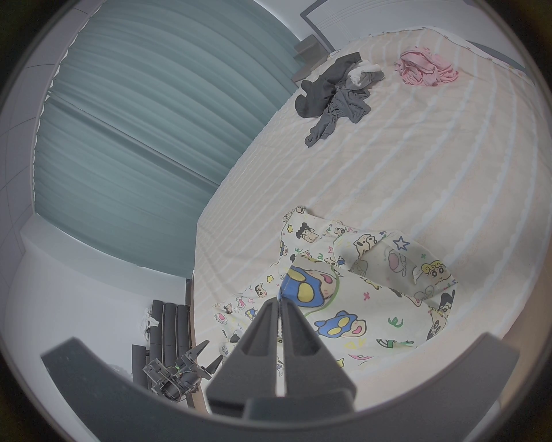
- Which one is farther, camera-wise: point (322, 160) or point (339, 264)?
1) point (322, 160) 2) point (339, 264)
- 1
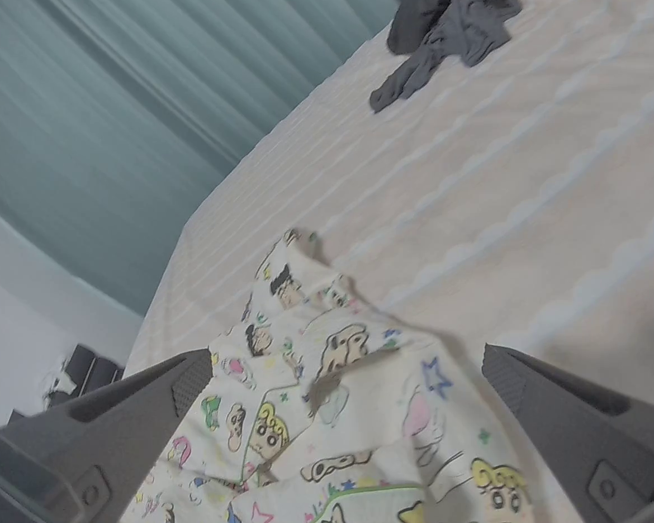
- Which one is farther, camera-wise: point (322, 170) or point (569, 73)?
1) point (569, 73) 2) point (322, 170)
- 2
